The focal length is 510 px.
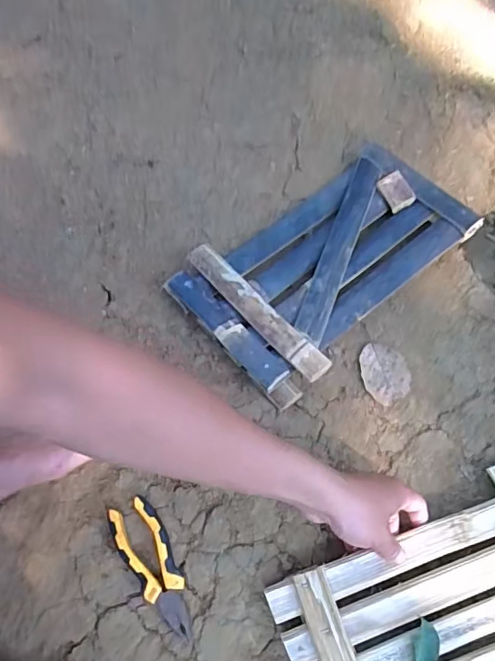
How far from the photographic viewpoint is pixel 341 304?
627mm

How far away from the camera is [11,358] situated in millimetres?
282

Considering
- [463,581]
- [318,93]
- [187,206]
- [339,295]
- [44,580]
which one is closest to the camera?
[463,581]

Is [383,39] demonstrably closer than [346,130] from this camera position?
No

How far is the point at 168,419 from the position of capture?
0.332 meters

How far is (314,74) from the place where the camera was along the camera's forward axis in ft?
2.869

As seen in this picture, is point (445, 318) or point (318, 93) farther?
point (318, 93)

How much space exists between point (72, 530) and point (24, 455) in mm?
95

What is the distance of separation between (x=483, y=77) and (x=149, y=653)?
35.94 inches

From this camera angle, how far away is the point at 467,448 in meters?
0.557

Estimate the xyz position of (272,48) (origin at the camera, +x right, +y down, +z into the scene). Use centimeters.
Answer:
(3.9, -39.9, 87.8)

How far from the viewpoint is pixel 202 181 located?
30.70 inches

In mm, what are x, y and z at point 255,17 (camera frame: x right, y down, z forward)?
(14, -468, 937)

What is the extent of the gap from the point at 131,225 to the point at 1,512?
1.361 feet

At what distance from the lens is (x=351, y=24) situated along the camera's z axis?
931mm

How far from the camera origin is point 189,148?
818mm

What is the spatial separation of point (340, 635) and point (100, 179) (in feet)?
2.208

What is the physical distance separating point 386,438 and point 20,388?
410 mm

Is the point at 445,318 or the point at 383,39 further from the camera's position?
the point at 383,39

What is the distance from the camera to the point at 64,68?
95.5cm

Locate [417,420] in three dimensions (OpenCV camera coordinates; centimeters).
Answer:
(19.5, 10.7, 57.7)

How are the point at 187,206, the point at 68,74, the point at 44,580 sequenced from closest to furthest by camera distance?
the point at 44,580, the point at 187,206, the point at 68,74

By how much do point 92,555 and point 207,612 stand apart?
0.455 ft
